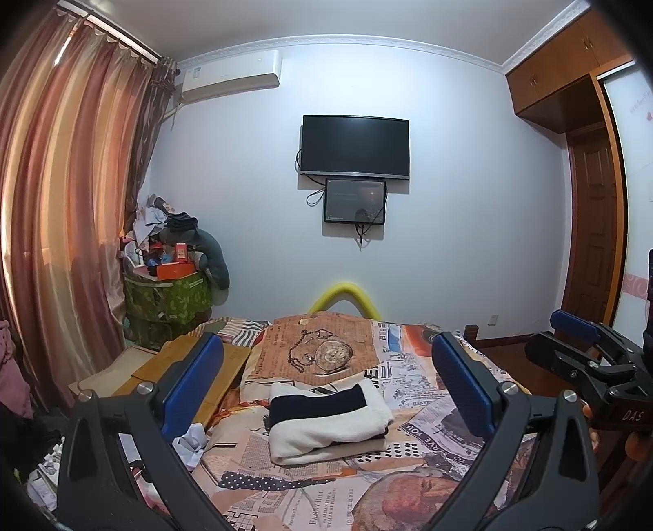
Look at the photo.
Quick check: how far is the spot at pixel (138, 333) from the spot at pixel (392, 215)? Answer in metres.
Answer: roughly 2.093 m
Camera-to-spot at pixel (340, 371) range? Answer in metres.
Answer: The camera is 0.739 m from the spot at pixel (340, 371).
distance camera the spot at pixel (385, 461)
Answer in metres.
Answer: I'd say 0.331 m.
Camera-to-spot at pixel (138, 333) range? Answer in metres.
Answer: I'd say 1.463 m.
